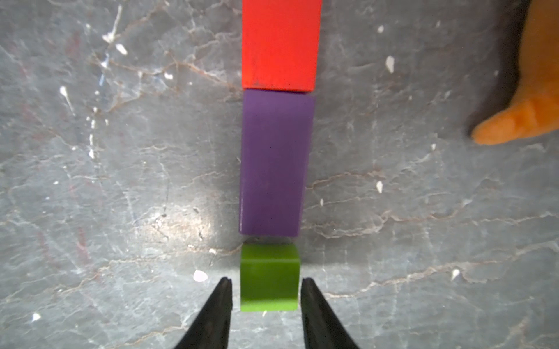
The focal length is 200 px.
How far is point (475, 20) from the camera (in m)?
0.091
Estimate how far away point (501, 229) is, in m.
0.119
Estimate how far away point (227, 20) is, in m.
0.085
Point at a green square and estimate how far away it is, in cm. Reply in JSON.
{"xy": [268, 272], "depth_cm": 9.6}
